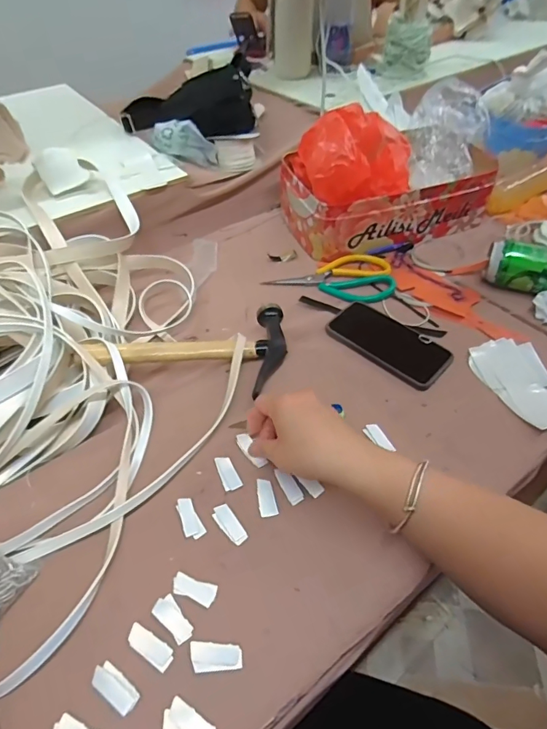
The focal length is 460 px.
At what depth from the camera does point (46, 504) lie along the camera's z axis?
1.419 ft

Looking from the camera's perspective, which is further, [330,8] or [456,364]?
[330,8]

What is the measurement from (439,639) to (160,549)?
2.680 feet

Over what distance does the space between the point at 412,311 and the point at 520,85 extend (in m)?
0.579

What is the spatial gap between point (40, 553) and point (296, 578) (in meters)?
0.222

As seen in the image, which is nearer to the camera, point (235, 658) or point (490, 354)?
point (235, 658)

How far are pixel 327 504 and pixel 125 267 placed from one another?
419mm

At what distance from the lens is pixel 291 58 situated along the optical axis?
953mm

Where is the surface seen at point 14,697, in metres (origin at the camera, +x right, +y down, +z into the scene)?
(-0.189, 0.242, 0.333)

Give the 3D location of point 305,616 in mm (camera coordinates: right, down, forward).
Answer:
(26, 205, 371)

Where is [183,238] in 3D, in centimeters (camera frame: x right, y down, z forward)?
(-15.0, -21.1, 76.2)

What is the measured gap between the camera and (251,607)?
0.371 metres

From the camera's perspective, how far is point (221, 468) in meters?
0.452

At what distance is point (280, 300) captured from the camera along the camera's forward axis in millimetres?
643

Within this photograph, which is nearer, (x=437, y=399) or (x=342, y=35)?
(x=437, y=399)

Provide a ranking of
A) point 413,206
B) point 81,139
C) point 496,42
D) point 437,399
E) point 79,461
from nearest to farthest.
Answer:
point 79,461 < point 437,399 < point 413,206 < point 81,139 < point 496,42

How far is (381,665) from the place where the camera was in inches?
36.02

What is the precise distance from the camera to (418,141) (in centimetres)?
76.5

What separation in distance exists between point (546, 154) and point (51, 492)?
98.3 cm

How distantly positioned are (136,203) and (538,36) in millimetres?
1274

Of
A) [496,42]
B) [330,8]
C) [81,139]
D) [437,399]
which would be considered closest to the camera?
[437,399]

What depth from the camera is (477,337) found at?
60.1 centimetres

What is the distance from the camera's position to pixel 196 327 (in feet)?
2.041
